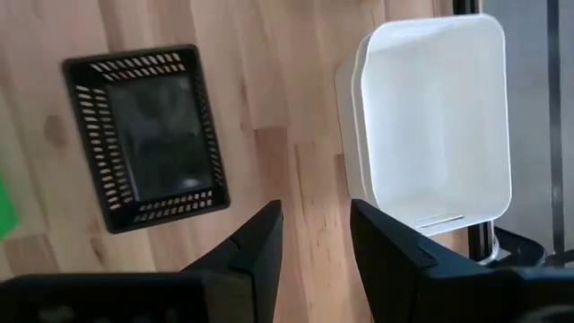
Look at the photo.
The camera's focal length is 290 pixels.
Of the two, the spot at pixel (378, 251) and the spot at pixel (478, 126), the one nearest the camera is the spot at pixel (378, 251).
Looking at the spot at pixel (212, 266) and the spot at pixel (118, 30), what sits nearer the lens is the spot at pixel (212, 266).
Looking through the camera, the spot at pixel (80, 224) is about 12.0 inches away.
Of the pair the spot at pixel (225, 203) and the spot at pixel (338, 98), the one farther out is the spot at pixel (338, 98).
